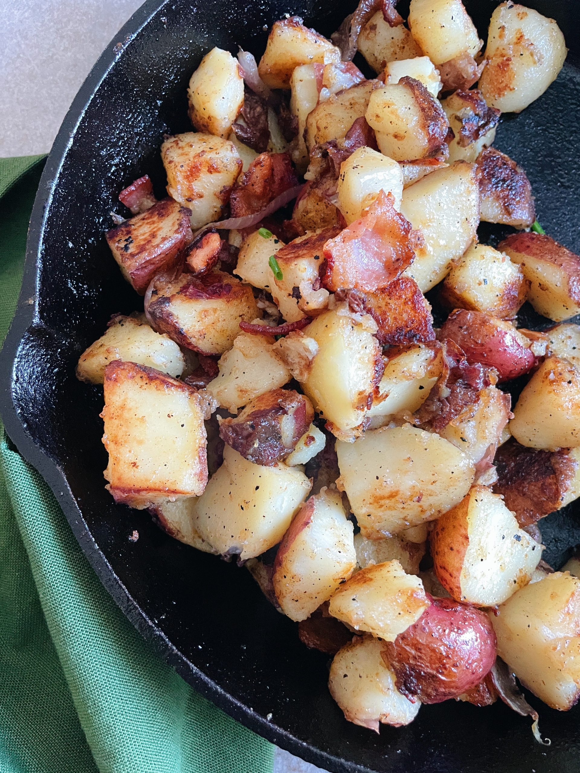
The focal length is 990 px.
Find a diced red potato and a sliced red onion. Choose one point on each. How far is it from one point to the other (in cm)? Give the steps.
Diced red potato: at (401, 478), depth ~ 28.9 cm
Sliced red onion: at (253, 217), depth ~ 30.8 cm
Offset across the image ~ 9.0 cm
Depth offset = 30.8 - 28.9 = 1.9 cm
Total distance = sqrt(offset across the image**2 + depth offset**2) = sqrt(9.0**2 + 1.9**2) = 9.2 cm
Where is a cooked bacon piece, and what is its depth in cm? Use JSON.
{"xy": [369, 250], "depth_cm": 27.6}
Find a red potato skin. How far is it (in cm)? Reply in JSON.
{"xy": [442, 652], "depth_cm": 27.8}
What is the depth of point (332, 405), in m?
0.281
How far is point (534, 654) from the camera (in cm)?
29.3
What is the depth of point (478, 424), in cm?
29.9
